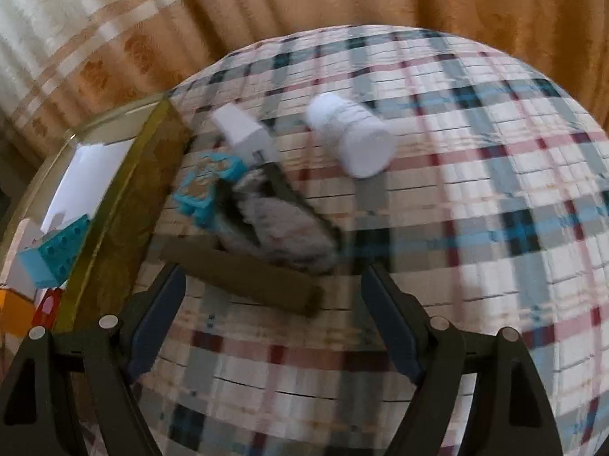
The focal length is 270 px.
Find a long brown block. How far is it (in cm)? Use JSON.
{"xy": [242, 278], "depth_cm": 11.7}
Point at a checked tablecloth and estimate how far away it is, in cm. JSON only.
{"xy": [492, 242], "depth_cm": 9.9}
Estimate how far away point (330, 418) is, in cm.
8.5
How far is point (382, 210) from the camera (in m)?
0.137
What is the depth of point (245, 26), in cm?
35.6
